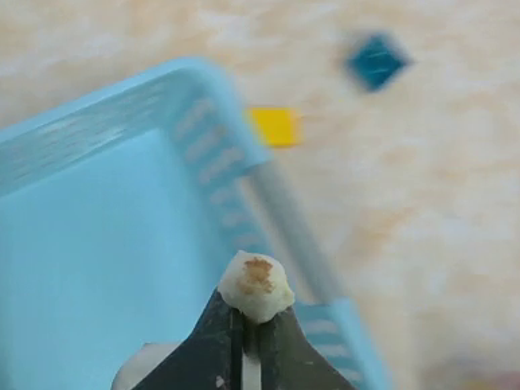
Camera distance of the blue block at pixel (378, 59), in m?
0.408 metres

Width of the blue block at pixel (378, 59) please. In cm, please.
3.3 centimetres

